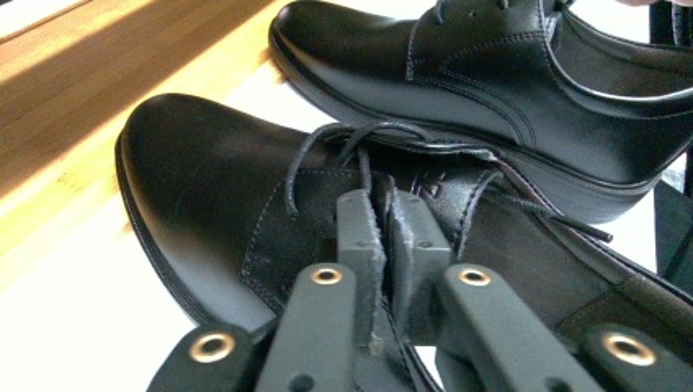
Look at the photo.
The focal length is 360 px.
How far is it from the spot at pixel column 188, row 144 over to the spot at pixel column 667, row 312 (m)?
0.188 m
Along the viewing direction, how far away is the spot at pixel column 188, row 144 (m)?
0.175 m
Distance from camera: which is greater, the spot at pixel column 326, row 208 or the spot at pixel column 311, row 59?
the spot at pixel column 311, row 59
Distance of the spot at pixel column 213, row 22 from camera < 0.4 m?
yes
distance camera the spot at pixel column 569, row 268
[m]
0.100 m
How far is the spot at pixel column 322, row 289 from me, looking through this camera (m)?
0.067 m
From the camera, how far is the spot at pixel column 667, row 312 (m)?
0.087 m
